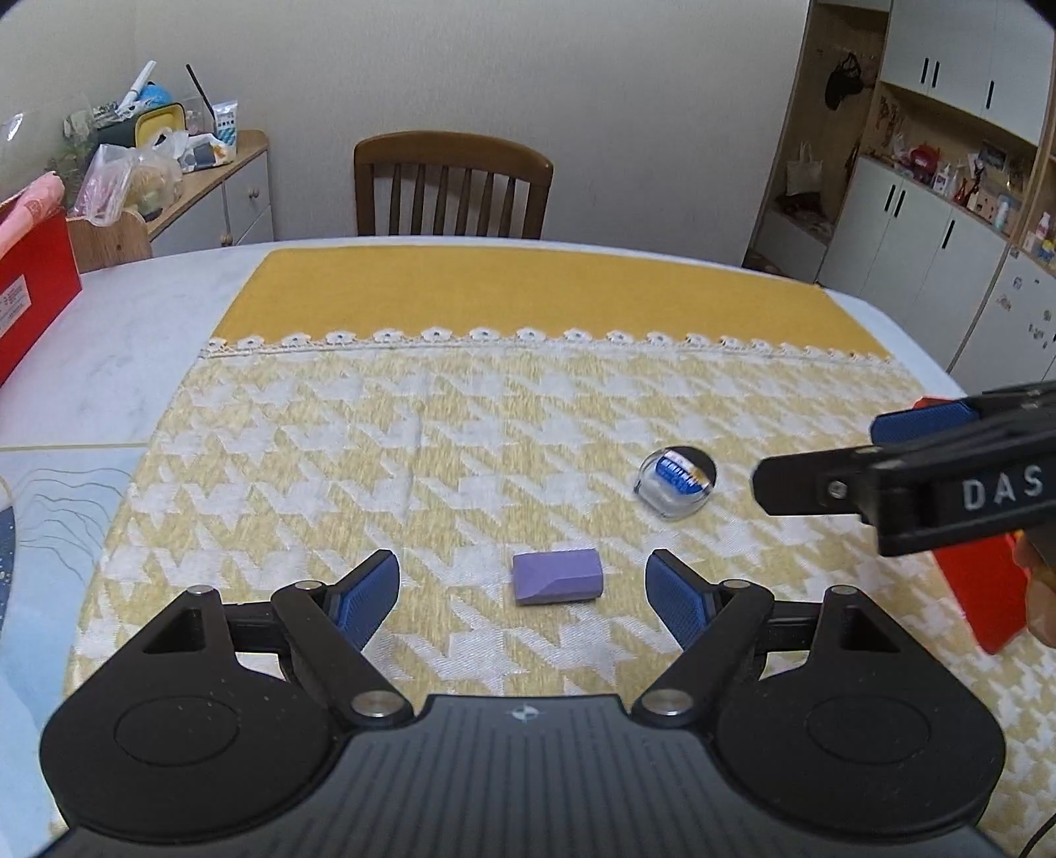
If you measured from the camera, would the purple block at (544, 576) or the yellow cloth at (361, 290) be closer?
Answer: the purple block
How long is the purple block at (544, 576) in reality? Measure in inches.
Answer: ~1.5 in
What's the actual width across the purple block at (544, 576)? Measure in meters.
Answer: ~0.022 m
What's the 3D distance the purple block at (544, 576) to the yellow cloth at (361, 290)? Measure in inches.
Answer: ~11.7 in
